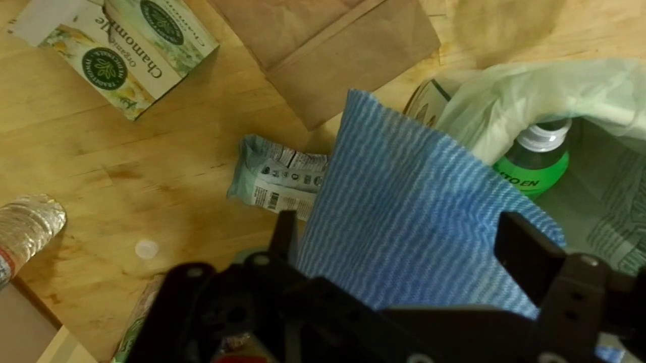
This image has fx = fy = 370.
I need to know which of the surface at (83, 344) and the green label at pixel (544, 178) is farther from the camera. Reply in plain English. The surface at (83, 344) sits farther back.
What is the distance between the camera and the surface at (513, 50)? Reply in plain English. About 39.1 centimetres from the camera.
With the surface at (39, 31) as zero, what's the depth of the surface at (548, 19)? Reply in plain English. Approximately 13.1 centimetres.
